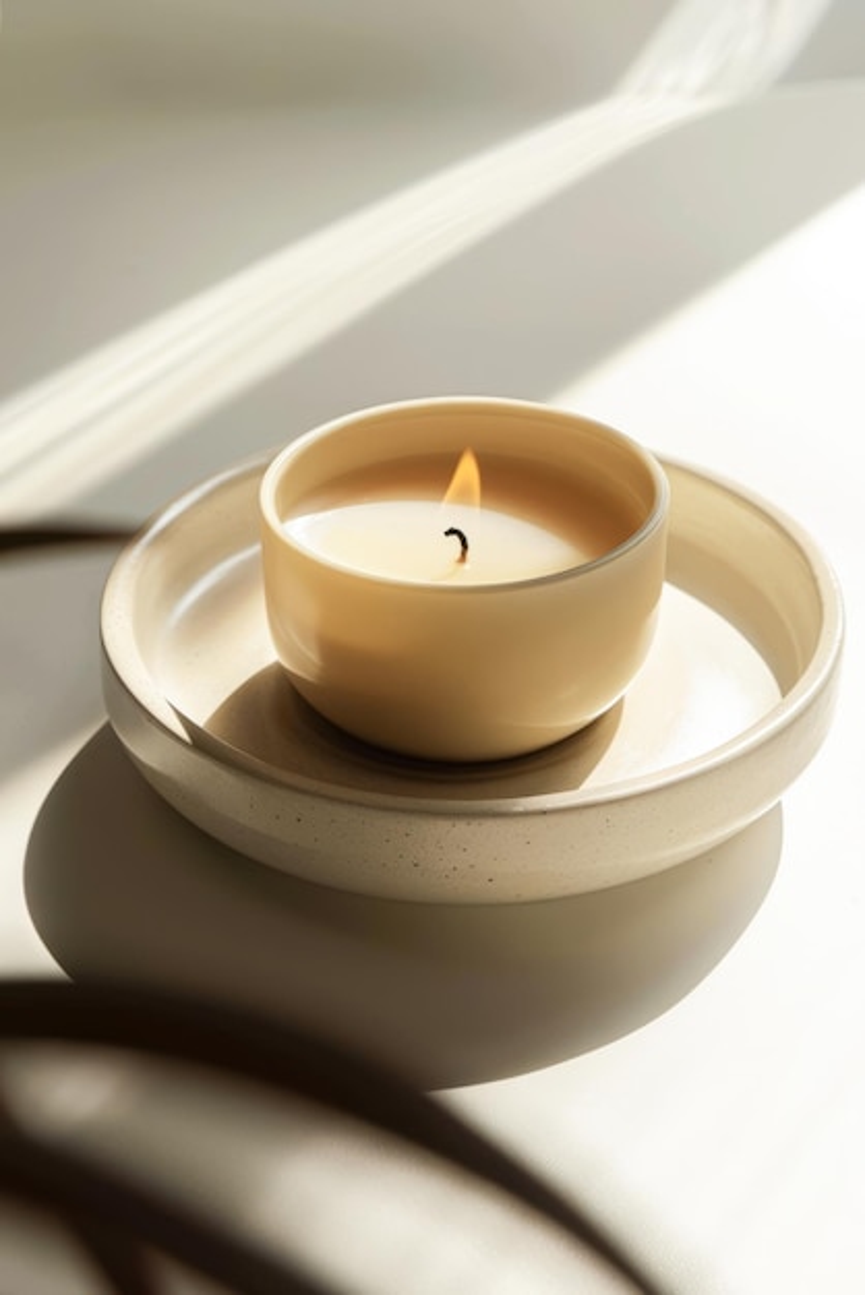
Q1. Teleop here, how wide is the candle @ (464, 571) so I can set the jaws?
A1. Roughly 88 millimeters

